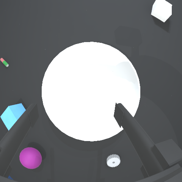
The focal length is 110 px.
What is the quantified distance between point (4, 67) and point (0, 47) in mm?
85

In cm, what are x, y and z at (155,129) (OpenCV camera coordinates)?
(17.2, 9.7, 24.1)

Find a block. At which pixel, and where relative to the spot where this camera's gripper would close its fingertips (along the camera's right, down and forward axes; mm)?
(12, 115), offset (-170, 35, 76)

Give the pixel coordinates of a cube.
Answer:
(161, 10)

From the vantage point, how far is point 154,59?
23.4 cm

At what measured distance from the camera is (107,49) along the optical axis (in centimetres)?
20.0

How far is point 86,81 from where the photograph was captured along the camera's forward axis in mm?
244

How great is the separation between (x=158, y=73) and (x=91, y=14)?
0.225 metres

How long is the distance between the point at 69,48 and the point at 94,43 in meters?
0.048

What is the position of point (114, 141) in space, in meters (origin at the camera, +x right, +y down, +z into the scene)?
(0.062, 0.126, 0.250)

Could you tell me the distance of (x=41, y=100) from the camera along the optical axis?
0.258 m

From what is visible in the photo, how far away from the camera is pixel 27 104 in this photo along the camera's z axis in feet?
0.859

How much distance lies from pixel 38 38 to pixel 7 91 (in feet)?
0.623

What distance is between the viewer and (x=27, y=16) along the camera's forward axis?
250 mm

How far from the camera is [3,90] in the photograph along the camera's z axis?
26.7 cm

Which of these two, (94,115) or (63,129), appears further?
(94,115)

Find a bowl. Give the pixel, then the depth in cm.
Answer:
(89,90), 24.5 cm

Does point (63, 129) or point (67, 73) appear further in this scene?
point (67, 73)

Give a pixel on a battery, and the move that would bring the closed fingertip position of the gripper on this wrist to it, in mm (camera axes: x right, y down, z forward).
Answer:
[4, 62], offset (-243, -115, 117)

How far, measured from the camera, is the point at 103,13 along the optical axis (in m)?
0.236

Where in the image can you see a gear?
[113, 160]

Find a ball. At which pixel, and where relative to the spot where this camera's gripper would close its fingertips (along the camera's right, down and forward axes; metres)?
[30, 158], offset (-0.130, 0.150, 0.078)
